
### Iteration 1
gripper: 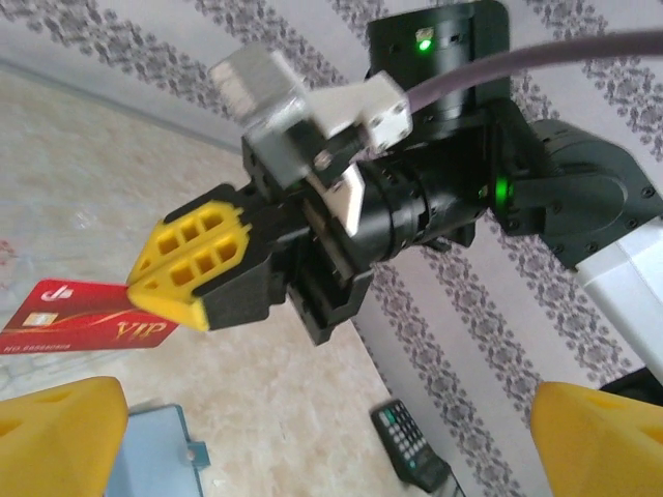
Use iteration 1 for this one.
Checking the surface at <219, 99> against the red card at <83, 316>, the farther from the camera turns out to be the surface at <219, 99>.

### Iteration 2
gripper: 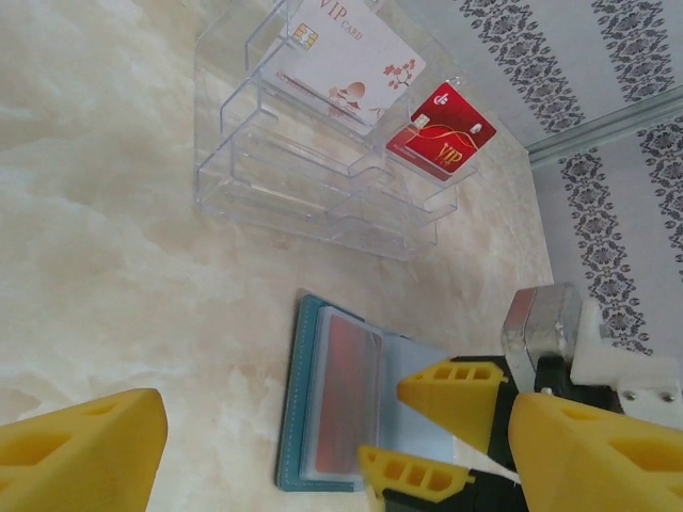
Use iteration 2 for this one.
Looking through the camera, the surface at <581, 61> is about 646 mm away.
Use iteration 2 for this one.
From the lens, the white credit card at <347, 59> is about 213 mm away.
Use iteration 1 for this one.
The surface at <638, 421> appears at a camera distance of 71 mm.
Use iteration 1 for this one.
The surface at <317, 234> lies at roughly 192 mm from the camera.
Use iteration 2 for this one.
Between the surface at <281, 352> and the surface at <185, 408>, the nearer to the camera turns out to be the surface at <185, 408>.
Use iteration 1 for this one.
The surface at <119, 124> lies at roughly 553 mm from the camera.
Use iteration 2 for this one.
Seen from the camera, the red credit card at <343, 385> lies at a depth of 245 mm.
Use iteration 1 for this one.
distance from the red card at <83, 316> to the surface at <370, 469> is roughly 518 mm
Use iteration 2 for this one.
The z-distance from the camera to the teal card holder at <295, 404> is 222 mm.
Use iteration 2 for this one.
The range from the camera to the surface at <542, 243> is 722 mm.
